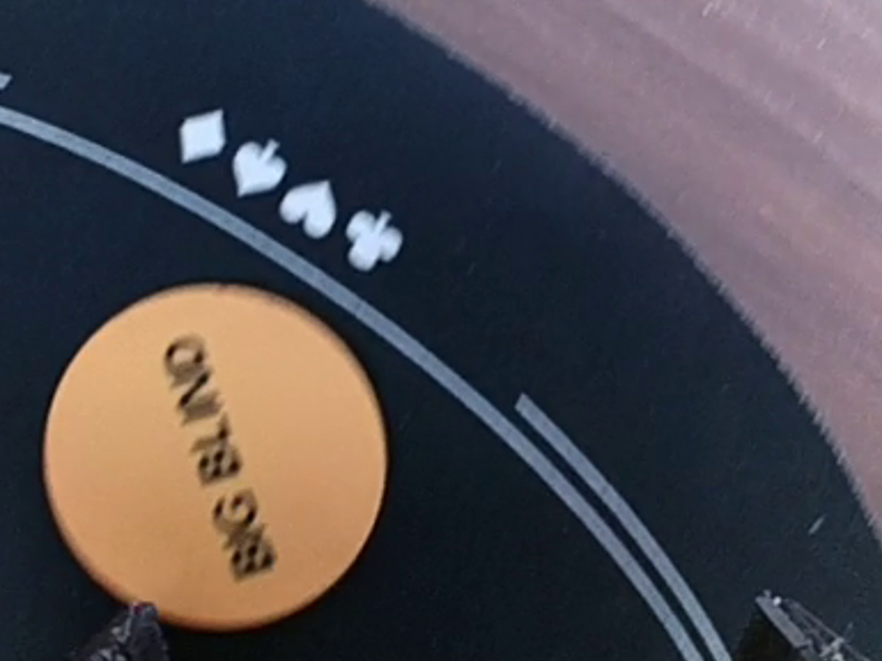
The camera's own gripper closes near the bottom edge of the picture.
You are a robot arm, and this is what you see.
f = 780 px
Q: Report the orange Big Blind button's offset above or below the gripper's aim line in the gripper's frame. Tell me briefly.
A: Target offset 1.9 cm up.
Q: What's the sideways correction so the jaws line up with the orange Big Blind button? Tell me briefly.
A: Looks like 3.4 cm to the left.
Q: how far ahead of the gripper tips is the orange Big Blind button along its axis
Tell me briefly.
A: Around 2.0 cm forward.
